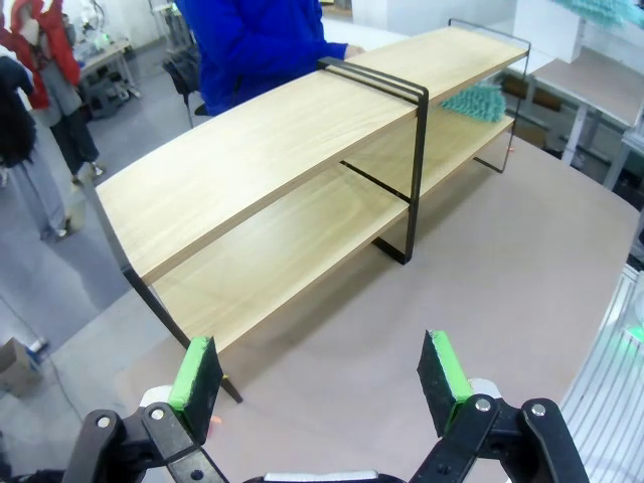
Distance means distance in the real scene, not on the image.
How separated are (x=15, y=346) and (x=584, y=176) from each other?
2.305 meters

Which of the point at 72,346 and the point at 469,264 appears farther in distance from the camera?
the point at 72,346

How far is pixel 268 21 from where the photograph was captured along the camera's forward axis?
72.7 centimetres

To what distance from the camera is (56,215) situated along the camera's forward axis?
195.1cm

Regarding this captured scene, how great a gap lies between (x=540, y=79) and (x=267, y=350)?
69.39 inches

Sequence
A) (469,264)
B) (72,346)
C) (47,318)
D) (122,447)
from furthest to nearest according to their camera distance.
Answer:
(47,318), (72,346), (469,264), (122,447)

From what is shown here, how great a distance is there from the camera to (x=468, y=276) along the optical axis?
0.673 meters

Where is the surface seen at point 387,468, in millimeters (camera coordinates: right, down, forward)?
(98, 329, 467)

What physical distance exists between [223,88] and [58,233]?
1.931 m

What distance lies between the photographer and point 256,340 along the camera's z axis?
630 mm

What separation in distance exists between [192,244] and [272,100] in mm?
271

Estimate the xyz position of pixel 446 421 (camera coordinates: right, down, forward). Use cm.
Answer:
(4.0, 5.6, 10.4)

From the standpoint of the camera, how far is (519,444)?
8.5 cm

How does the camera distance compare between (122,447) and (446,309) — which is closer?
(122,447)

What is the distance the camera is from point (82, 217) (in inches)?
83.83

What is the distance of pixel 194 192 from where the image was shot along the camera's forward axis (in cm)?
37.8

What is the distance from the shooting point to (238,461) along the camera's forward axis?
0.493 meters

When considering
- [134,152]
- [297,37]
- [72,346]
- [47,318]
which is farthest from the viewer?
[134,152]

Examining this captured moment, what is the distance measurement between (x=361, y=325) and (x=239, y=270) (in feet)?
0.785

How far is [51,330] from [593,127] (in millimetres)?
3919

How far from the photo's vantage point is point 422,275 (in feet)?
2.256

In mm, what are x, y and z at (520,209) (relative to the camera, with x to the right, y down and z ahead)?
(470, -87, 773)

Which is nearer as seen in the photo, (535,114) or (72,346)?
(72,346)
